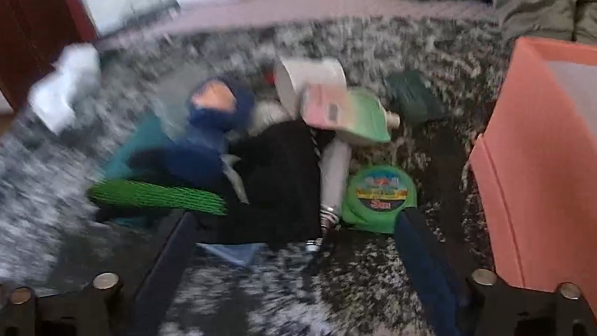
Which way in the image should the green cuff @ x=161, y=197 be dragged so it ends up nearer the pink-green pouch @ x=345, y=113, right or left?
right
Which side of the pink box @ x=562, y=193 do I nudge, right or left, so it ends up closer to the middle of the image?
right
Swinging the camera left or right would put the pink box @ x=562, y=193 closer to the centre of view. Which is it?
right
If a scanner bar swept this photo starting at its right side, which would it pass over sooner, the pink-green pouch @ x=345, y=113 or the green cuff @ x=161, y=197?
the pink-green pouch
